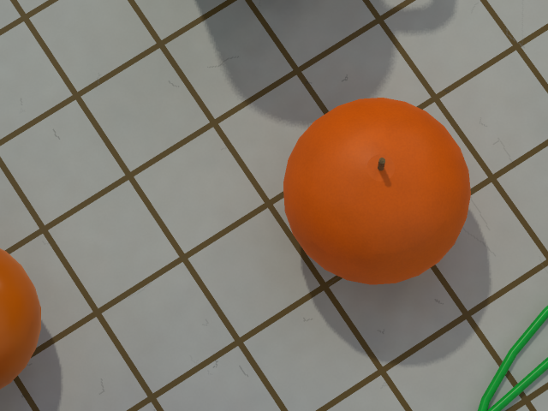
> How far is the spot at pixel (425, 116) from where the picture was taken? Report lengths in cm.
About 76.2 cm.
> Distance of the spot at pixel (516, 385) from the lens? Report lengths in cm.
About 78.7 cm.
> Quick one: depth of the spot at pixel (378, 180)? Report lengths in cm.
About 74.0 cm.
